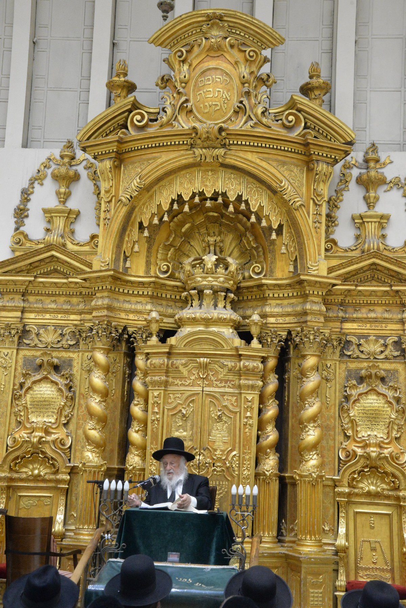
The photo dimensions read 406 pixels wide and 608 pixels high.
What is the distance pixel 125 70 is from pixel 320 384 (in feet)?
17.9

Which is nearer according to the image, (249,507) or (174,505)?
(174,505)

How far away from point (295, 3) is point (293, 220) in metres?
4.12

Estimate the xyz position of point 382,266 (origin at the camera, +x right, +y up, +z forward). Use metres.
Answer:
(2.52, 0.53, 10.91)

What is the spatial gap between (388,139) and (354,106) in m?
0.76

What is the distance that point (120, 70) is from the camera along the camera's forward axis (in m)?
11.6

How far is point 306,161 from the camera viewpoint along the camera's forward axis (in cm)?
1116

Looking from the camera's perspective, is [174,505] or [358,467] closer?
[174,505]

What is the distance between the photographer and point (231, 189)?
11.1 m

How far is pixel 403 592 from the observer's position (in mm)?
9375

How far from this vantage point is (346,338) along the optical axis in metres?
11.1

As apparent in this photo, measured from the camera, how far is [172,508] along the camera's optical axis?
24.4ft

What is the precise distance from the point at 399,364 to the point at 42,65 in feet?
24.6

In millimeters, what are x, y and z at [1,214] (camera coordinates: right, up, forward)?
(-3153, 1406, 12133)

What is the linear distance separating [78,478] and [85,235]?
366 cm

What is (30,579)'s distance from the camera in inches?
171

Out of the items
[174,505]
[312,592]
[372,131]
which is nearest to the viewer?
[174,505]

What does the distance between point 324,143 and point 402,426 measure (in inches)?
161

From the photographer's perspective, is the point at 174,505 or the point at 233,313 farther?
the point at 233,313

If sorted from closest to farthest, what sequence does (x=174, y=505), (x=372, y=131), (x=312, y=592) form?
1. (x=174, y=505)
2. (x=312, y=592)
3. (x=372, y=131)

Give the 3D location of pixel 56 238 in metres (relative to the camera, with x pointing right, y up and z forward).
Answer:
(-2.23, 0.99, 11.81)

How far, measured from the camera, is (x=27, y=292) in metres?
11.5

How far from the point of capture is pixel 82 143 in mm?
11289
